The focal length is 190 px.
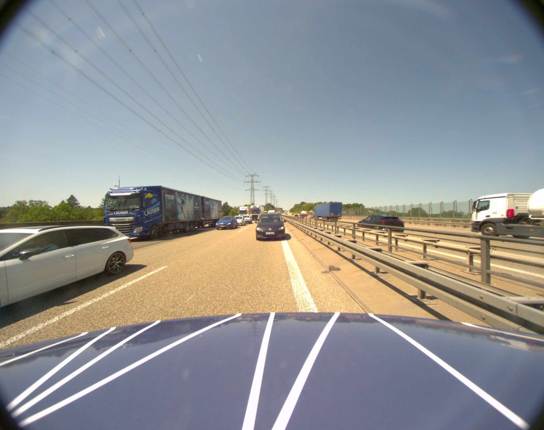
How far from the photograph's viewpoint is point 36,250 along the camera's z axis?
12.8 feet

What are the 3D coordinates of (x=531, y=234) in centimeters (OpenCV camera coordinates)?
(1527, 99, 1131)

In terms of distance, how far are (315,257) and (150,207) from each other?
12.0m

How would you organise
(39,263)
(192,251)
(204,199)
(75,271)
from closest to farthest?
1. (39,263)
2. (75,271)
3. (192,251)
4. (204,199)

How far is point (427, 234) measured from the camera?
380 inches

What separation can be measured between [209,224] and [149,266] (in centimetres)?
2008

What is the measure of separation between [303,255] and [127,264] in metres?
5.93

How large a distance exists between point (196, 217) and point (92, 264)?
1643 centimetres

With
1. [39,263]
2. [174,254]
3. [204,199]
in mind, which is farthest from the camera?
[204,199]

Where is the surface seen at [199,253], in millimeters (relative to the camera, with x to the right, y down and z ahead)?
(-3248, 1632, 8472)

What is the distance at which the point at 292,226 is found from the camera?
21981mm

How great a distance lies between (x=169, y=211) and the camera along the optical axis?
15.3m

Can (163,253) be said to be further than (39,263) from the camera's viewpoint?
Yes

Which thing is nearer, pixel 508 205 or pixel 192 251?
pixel 192 251

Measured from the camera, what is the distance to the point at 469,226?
23.3m

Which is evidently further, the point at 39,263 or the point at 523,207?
the point at 523,207

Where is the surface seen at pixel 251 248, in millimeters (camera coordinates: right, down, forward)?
(-1041, 1552, 9323)

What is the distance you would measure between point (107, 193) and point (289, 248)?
12.2 meters

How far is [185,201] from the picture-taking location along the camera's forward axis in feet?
59.8

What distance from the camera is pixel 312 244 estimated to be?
9607 mm

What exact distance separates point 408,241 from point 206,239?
1178 centimetres

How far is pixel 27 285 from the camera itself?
3.34 m

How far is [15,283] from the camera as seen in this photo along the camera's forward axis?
3.21m
